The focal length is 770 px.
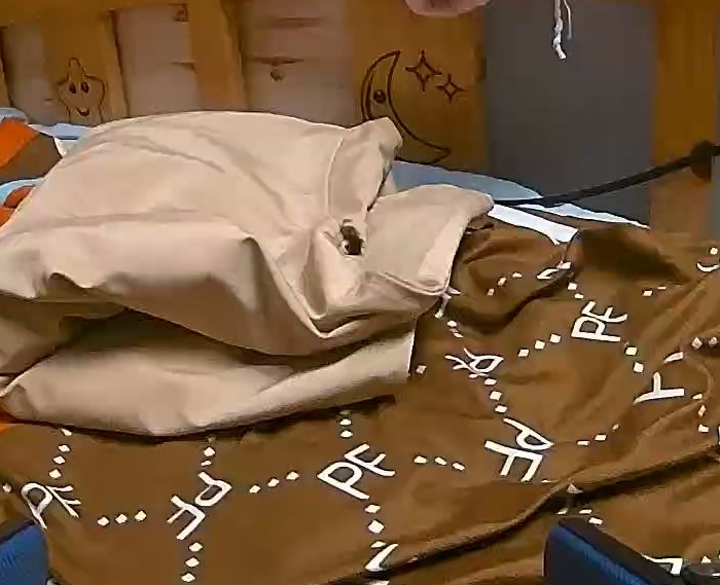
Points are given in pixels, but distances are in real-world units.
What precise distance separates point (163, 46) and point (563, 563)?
772mm

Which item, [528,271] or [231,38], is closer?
[528,271]

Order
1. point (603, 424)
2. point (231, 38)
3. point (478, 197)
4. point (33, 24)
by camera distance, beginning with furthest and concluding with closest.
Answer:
point (33, 24), point (231, 38), point (478, 197), point (603, 424)

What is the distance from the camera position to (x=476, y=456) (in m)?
0.317

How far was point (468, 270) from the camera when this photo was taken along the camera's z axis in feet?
1.453

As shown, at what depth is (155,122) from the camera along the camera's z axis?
20.52 inches

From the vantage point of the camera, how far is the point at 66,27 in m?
0.848

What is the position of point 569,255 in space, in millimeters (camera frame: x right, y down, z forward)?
(115, -21, 412)

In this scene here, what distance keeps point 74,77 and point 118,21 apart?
10.0 cm

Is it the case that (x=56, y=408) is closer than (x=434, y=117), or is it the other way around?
(x=56, y=408)

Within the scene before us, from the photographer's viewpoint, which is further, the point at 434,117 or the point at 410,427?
the point at 434,117

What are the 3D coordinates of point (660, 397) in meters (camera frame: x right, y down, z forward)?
(0.132, 0.044, 0.315)

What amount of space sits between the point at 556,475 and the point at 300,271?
15.4 cm

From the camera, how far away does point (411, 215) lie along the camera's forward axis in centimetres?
43.9

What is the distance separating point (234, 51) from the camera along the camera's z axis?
0.730m

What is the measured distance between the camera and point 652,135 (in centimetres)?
53.2

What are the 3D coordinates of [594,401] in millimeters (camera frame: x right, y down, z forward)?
(108, 49, 340)

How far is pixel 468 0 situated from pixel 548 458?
0.350 metres

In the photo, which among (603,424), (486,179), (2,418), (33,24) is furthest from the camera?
(33,24)

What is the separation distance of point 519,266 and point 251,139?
0.705ft

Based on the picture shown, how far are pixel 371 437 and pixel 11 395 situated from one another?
0.186m

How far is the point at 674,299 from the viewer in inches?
14.49

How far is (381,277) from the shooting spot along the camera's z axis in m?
0.354
